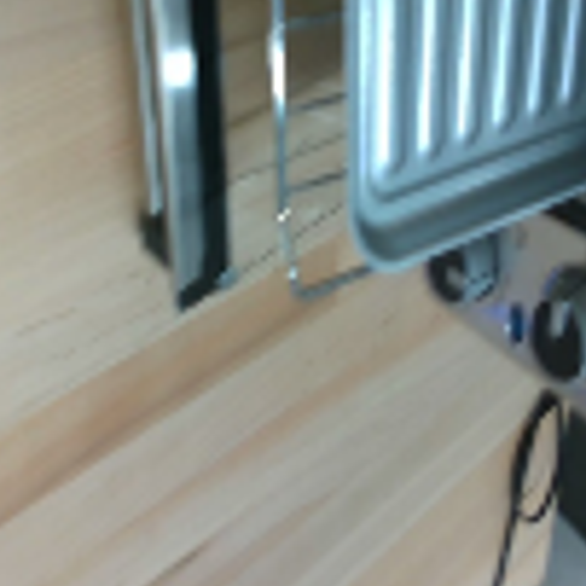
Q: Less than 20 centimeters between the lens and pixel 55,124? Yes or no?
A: no
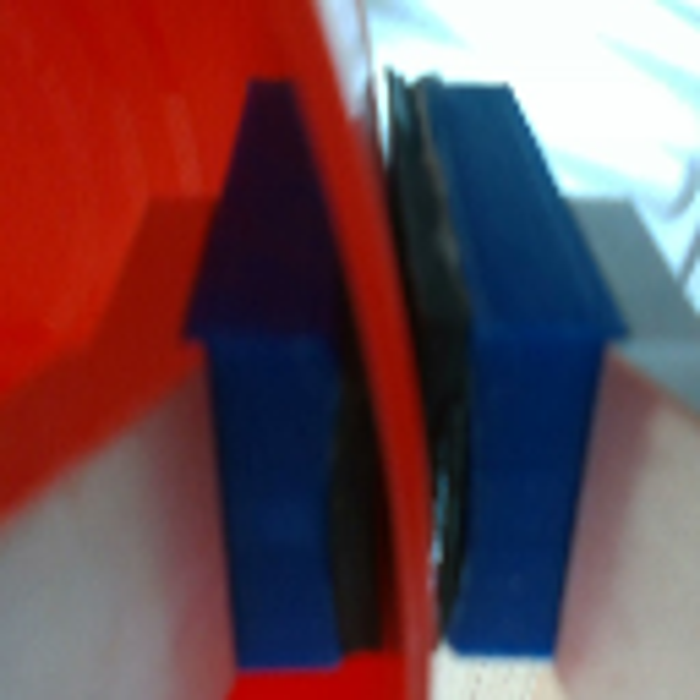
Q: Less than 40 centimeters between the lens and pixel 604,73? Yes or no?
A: yes
